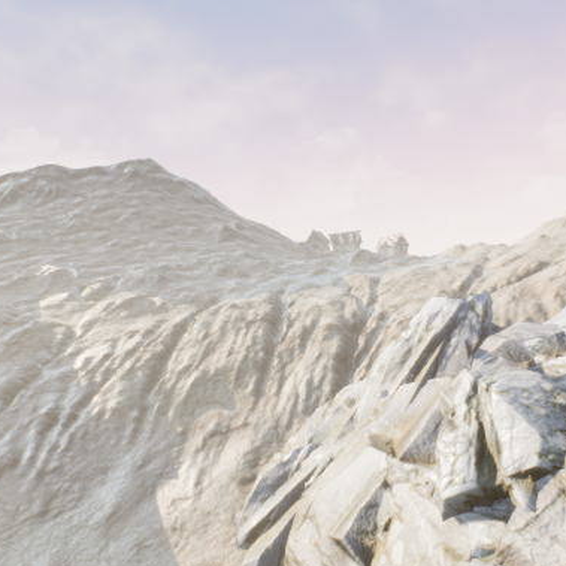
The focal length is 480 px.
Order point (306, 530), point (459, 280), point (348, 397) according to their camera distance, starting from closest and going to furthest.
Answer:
point (306, 530), point (348, 397), point (459, 280)

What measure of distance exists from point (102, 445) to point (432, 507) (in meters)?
23.2

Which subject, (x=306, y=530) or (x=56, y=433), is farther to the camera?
(x=56, y=433)

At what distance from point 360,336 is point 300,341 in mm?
5027

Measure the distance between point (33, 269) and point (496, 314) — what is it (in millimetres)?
60834

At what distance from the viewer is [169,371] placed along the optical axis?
39.5 meters

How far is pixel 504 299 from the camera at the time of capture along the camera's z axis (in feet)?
116

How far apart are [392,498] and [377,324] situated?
21.4 meters

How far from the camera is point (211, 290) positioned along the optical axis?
6022 centimetres

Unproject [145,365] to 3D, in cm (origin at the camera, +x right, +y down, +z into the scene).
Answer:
(-1154, 693, 4041)

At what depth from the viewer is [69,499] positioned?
28481 mm

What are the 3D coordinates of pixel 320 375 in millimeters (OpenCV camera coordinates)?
(2694, 6729, 34642)

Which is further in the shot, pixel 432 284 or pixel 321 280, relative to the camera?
pixel 321 280

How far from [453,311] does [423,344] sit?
2266 millimetres

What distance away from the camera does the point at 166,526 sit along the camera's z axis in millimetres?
25835

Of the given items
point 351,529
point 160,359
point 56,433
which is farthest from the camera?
point 160,359

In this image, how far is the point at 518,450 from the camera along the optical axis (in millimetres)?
15283

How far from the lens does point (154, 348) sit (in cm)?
4336

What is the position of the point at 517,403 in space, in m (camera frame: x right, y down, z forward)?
(8.06, 4.18, 16.40)

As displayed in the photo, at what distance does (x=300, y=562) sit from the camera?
20452 mm

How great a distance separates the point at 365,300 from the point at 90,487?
1149 inches

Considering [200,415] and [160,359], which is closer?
[200,415]

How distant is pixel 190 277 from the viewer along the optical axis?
6662 centimetres
